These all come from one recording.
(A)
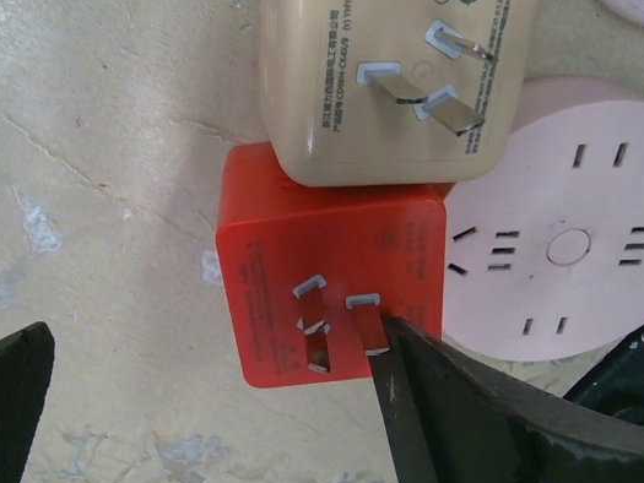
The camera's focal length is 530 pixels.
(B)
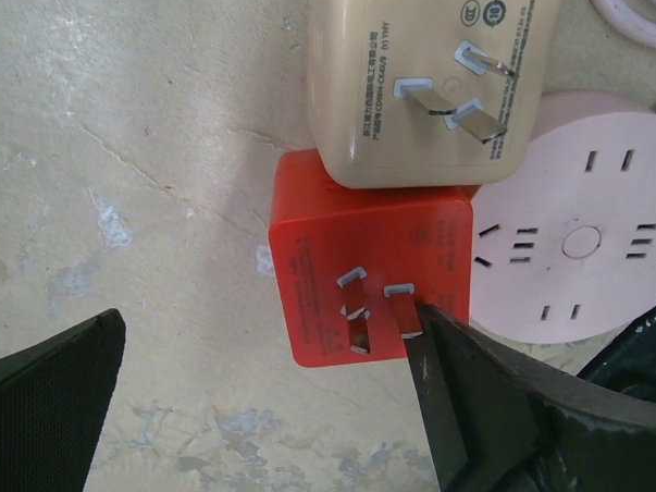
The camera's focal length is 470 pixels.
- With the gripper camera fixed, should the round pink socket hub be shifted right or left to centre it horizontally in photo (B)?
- Left
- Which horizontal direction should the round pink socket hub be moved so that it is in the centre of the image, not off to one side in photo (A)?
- Left
